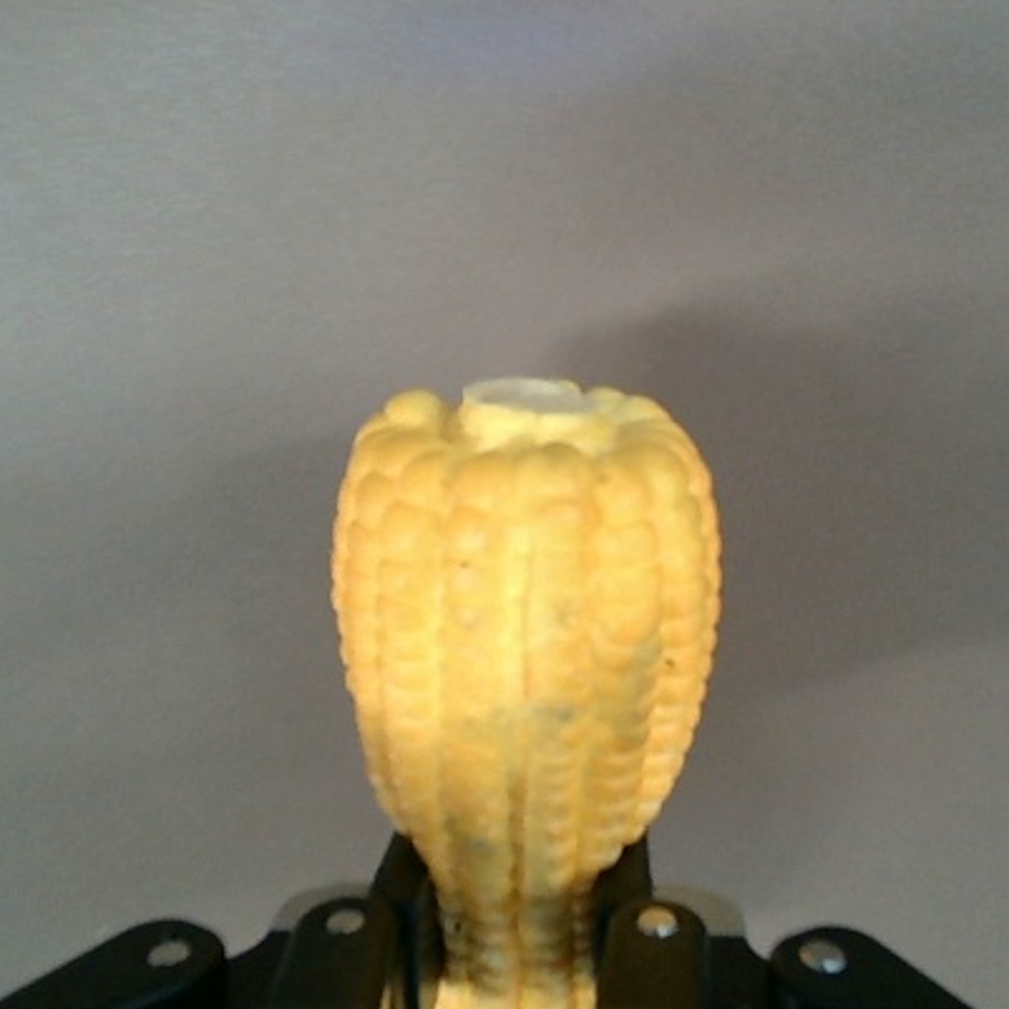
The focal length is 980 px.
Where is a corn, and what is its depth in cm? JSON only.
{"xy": [524, 549], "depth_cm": 11.5}
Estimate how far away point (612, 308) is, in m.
0.187
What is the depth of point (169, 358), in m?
0.189
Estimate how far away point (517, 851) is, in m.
0.128
